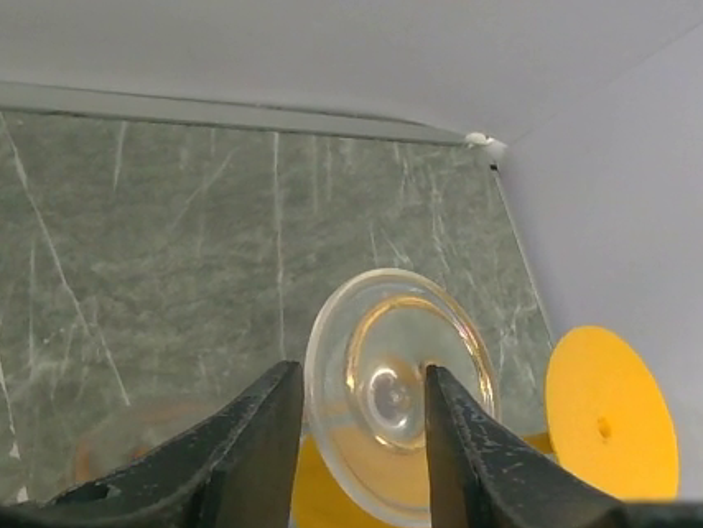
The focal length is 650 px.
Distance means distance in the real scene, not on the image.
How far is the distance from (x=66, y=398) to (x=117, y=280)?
97 millimetres

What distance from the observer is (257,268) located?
0.576 meters

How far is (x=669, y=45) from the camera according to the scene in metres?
0.717

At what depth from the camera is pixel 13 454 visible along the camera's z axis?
0.416 metres

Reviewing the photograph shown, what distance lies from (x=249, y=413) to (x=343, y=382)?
44 millimetres

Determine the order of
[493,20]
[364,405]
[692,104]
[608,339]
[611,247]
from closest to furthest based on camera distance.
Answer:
[364,405] → [608,339] → [493,20] → [692,104] → [611,247]

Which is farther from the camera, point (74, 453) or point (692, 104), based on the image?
point (692, 104)

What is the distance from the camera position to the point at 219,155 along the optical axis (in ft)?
1.962

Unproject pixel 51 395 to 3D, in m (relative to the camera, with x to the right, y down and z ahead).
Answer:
(-0.202, 0.089, 0.441)

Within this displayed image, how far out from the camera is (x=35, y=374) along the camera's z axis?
44.1cm

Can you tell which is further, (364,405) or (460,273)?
(460,273)

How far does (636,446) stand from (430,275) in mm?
487

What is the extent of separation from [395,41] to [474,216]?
0.865 ft

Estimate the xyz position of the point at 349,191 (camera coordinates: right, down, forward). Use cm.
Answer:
(-0.1, -7.5, 68.0)

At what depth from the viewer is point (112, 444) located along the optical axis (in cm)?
45.2

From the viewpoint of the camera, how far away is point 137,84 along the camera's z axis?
1.858 ft

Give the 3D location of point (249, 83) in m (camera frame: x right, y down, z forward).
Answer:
(-0.094, -0.167, 0.615)

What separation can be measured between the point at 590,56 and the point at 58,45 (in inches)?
20.93

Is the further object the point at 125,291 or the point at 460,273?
the point at 460,273

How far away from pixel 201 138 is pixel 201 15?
118 millimetres

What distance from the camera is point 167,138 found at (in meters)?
0.571

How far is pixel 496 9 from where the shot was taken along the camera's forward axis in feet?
1.932

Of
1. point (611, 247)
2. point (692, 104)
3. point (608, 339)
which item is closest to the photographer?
point (608, 339)
